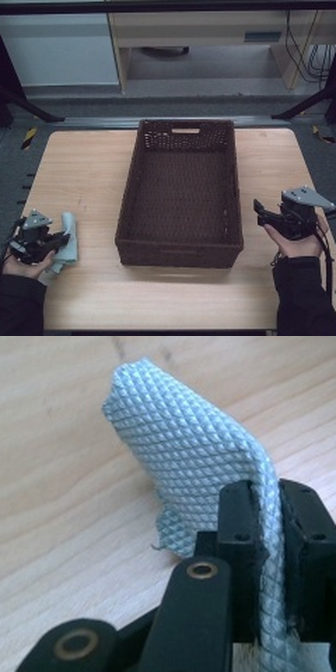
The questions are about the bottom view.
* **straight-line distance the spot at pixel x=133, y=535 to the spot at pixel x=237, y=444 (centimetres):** 7.1
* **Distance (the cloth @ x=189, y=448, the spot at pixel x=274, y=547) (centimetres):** 4.1
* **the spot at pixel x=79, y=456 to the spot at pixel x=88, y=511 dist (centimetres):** 2.7
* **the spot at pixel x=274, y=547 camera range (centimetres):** 8.4
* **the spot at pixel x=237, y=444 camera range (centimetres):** 9.7
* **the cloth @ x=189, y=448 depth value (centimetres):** 10.9
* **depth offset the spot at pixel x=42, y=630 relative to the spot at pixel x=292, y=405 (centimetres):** -2.4
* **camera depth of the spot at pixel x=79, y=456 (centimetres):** 17.1
